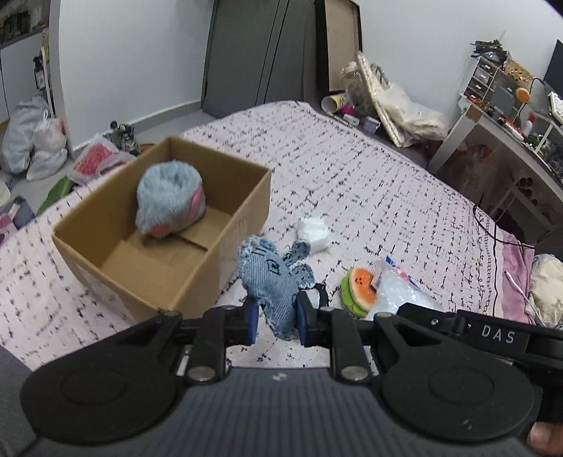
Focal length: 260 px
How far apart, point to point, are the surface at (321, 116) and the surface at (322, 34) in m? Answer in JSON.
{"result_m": 0.326}
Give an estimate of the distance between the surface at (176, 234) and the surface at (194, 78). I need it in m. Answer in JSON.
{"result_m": 1.507}
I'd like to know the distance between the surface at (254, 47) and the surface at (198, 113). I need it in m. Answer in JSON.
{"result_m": 0.612}
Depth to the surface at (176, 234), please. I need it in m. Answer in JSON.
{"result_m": 0.314}
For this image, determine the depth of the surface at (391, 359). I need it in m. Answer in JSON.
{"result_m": 0.070}
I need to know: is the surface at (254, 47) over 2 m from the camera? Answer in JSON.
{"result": false}
